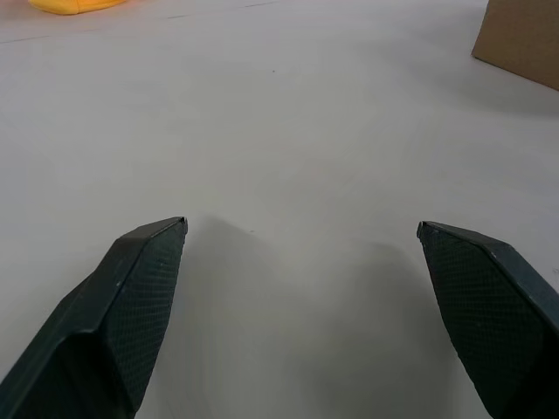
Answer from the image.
the spot at pixel (472, 312)-to-box at (524, 39) depth gap	103 mm
measured distance the box at (524, 39) to the spot at pixel (182, 217)	195 mm
camera range to the spot at pixel (341, 191)	118 mm
lens-to-spot at pixel (257, 346) distance	81 mm
the spot at pixel (493, 240) depth (from camera)	76 mm
depth reading for the spot at pixel (183, 203)	113 mm
sensor-to-spot at pixel (366, 333) distance	83 mm
